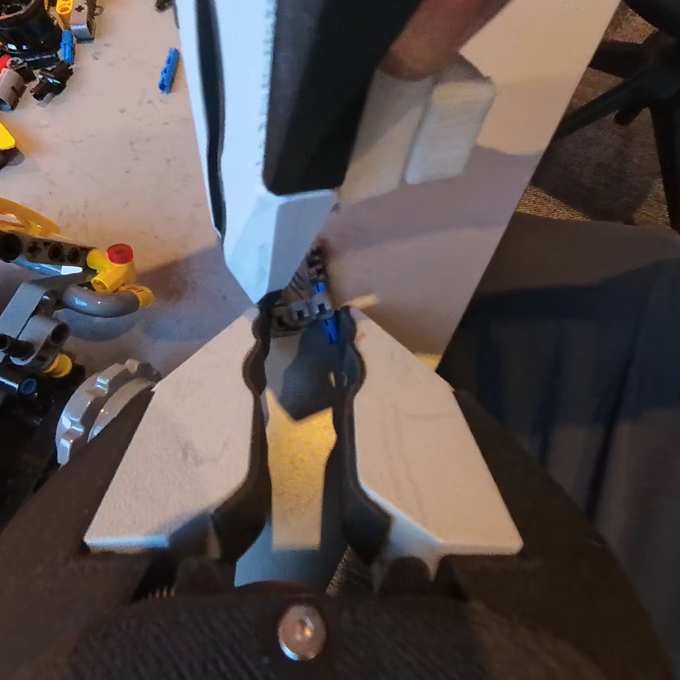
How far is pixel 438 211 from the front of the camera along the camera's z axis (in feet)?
0.576

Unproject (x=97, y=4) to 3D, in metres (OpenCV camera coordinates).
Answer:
(-0.127, -0.174, 0.204)

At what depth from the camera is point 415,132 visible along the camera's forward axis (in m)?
0.086

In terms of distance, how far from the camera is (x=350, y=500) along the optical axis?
73 millimetres

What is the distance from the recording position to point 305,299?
14.9 centimetres

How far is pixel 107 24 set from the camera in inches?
7.84

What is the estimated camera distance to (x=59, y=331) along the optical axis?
111 mm

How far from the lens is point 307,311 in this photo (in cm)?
14.3

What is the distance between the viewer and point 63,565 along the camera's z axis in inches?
2.22

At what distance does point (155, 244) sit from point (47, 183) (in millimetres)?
59

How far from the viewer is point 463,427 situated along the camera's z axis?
8.7 centimetres

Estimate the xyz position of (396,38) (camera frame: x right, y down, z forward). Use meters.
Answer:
(0.006, -0.034, 0.048)

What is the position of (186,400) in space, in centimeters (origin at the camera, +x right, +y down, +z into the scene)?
(-3.5, 1.4, 8.9)

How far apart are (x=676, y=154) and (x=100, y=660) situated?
3.906ft
